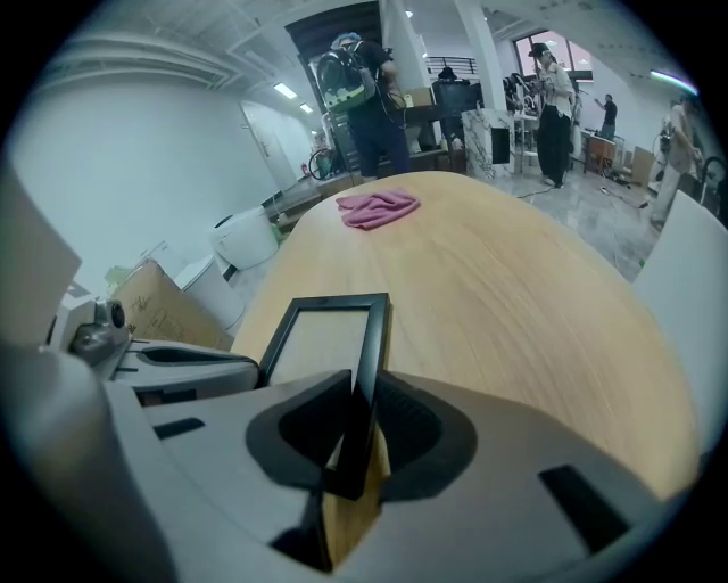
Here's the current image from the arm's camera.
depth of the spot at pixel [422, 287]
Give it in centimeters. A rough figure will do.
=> 16 cm
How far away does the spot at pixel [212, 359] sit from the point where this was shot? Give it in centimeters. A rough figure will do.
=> 10 cm
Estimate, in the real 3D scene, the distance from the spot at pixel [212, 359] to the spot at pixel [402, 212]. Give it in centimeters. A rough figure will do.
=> 32 cm
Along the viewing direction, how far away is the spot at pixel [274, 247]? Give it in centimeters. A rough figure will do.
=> 157 cm
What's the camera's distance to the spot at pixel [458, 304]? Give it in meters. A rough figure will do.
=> 0.14 m
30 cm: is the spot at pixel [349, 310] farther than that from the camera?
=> no
